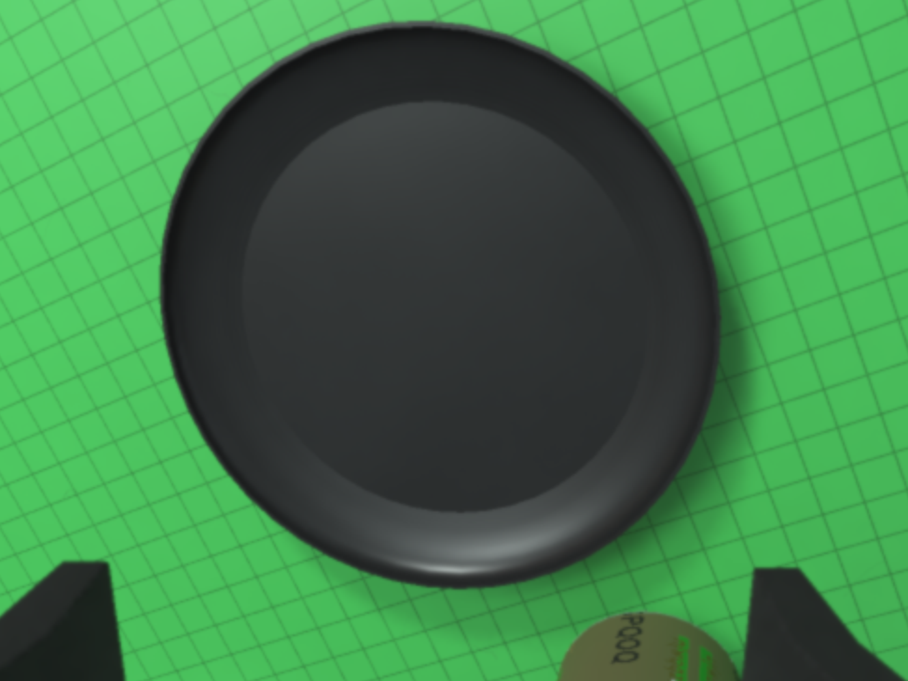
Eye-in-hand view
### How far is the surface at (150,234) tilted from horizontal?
0°

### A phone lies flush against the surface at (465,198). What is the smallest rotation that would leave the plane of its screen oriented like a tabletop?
0°

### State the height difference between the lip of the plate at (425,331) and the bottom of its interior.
14 mm

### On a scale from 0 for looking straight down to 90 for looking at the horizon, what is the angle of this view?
21°

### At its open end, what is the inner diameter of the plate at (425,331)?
180 mm

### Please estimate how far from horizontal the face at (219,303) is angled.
20°

